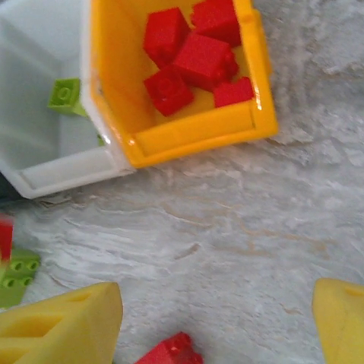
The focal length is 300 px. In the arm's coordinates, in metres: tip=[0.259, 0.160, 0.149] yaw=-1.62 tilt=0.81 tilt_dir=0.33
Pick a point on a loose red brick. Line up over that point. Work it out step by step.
Loose red brick: pixel (169, 352)
Going straight down, the gripper lands at: (285, 281)
Error right in the picture ~ -0.076 m
Error up in the picture ~ -0.044 m
Picture right, in the arm's axes = (cos(yaw), sin(yaw)) = (cos(-1.62), sin(-1.62)) = (-0.049, -0.999)
Picture up, in the arm's axes = (-sin(yaw), cos(yaw)) = (0.999, -0.049)
Move = error right * picture right + error up * picture up = -0.076 * (-0.049, -0.999) + (-0.044) * (0.999, -0.049) = (-0.040, 0.078) m
New position = tip + move = (0.259, 0.160) + (-0.040, 0.078) = (0.219, 0.238) m
Length of the move = sqrt((-0.040)**2 + 0.078**2) = 0.088 m
Lined up before the move (within 0.02 m)? 0.088 >= 0.02, so no
